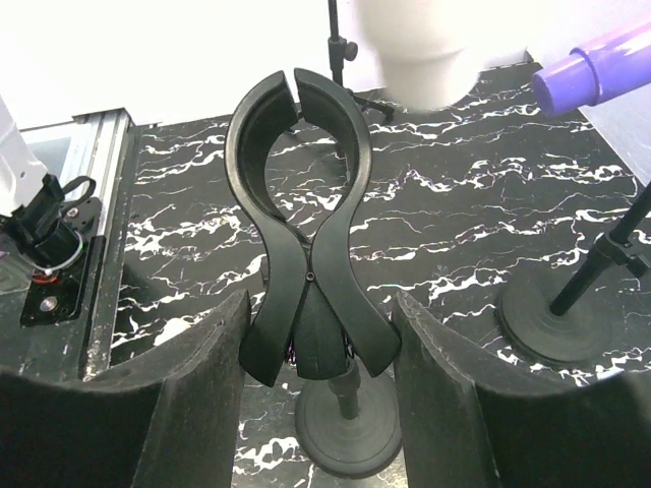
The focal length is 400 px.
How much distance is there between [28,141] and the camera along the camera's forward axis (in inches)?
27.40

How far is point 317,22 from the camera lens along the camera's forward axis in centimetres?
63.6

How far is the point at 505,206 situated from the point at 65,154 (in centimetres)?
70.3

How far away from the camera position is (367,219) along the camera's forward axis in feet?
1.75

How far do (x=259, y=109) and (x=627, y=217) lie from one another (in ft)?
1.02

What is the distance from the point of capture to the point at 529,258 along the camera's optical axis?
0.48 meters

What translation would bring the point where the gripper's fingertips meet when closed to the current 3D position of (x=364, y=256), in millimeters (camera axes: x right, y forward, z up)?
(50, 352, 9)

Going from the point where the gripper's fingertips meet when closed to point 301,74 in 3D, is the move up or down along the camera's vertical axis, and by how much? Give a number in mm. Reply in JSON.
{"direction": "up", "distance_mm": 70}

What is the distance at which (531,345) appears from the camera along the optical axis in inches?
16.02

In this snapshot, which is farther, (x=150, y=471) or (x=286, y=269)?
(x=286, y=269)

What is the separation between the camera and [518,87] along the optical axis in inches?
26.27

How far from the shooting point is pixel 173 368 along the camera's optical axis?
0.08m

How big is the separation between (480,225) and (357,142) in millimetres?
443

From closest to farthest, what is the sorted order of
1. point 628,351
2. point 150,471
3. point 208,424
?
point 150,471 < point 208,424 < point 628,351

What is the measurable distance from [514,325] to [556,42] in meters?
0.52

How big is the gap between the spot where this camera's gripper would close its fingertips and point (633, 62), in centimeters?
18.1

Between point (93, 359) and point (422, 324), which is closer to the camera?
point (422, 324)

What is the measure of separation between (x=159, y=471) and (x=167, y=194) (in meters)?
0.57

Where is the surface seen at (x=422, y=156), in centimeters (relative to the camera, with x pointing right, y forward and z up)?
(14.4, 59.3, 13.7)

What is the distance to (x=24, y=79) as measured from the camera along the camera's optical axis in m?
0.64

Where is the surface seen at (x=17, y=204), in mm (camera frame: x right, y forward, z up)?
(-319, 408, 45)

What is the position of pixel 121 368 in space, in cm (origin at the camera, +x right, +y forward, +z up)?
(-4.0, 7.8, -2.4)

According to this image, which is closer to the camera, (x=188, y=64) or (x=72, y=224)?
(x=72, y=224)

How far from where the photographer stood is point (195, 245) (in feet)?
1.75

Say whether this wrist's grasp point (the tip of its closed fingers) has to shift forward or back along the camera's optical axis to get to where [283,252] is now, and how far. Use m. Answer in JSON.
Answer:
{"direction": "back", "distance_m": 0.031}

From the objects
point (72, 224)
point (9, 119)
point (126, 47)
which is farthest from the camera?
point (126, 47)

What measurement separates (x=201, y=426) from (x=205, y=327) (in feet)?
0.08
